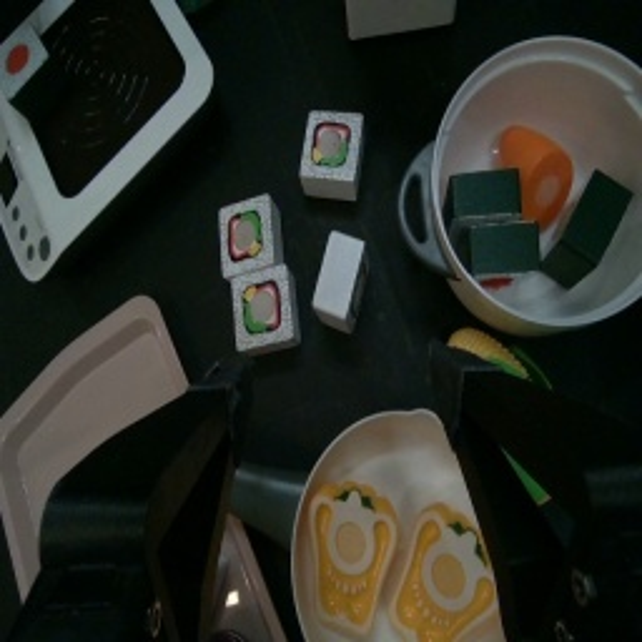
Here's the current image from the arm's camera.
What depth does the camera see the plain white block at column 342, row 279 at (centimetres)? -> approximately 22.1 cm
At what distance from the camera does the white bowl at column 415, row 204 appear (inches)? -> approximately 8.4 in
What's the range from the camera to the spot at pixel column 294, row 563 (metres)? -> approximately 0.204 m
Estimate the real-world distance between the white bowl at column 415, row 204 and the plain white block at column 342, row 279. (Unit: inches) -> approximately 2.0 in
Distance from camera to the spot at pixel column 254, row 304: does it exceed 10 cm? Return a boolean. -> true
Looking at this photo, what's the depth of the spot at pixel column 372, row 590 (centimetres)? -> approximately 20.5 cm
